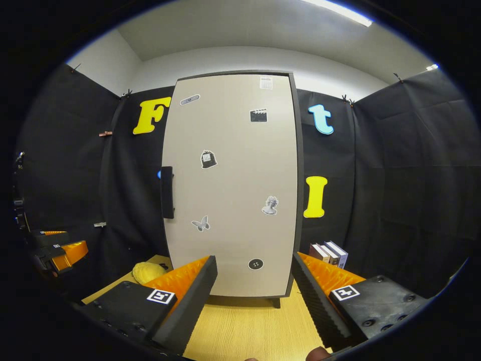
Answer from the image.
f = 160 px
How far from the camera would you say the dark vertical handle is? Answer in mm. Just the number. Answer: 358
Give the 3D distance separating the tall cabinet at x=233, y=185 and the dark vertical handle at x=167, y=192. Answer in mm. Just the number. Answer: 166
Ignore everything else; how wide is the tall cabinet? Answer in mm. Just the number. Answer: 322
